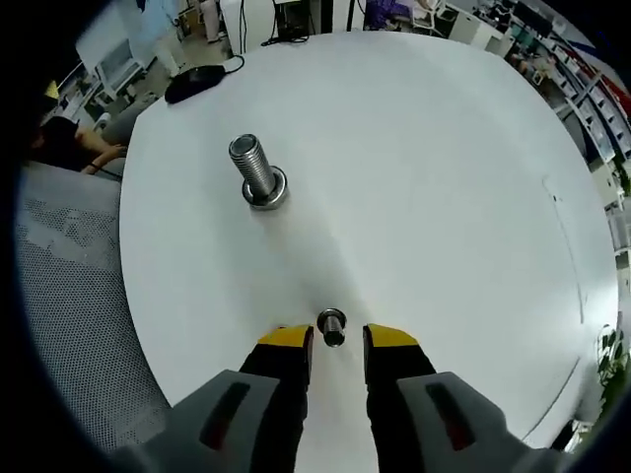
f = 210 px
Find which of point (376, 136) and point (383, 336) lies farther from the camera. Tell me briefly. Looks like point (376, 136).
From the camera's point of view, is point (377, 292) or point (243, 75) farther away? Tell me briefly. It's point (243, 75).
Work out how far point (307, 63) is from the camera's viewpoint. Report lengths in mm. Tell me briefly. The camera is 247 mm from point (307, 63).
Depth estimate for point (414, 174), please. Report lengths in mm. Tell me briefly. The camera is 190 mm from point (414, 174).
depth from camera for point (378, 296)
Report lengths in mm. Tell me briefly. Maybe 160 mm.
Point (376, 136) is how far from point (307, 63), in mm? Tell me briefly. Approximately 193 mm.
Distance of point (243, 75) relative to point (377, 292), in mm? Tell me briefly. About 362 mm, straight-line.
